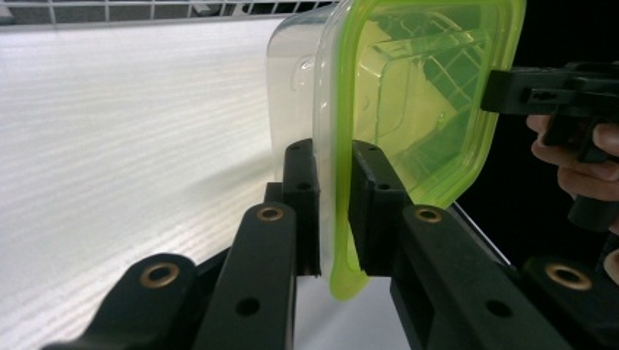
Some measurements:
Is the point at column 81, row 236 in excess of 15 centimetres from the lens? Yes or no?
Yes
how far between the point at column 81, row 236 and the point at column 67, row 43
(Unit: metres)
I'd say 0.25 metres.
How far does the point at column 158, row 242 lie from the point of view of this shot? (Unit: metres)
Close to 0.31 metres.
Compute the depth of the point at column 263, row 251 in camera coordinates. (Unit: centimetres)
6 centimetres, roughly.
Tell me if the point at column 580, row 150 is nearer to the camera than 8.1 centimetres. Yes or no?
No
